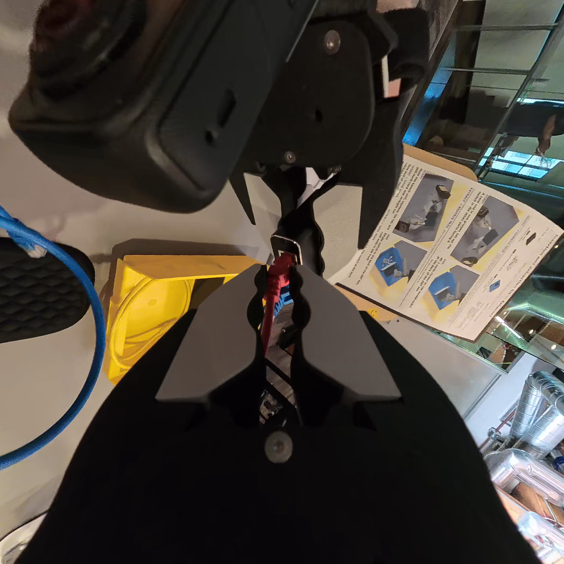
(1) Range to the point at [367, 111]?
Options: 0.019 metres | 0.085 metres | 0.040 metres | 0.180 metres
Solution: 0.085 metres
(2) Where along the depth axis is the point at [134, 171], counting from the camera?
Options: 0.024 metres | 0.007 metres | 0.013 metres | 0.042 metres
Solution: 0.042 metres
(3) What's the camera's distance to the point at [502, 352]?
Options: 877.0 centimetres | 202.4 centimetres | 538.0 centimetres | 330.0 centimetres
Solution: 330.0 centimetres
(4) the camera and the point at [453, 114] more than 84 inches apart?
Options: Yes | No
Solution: Yes
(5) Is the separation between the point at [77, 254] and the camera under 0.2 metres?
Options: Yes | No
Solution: No
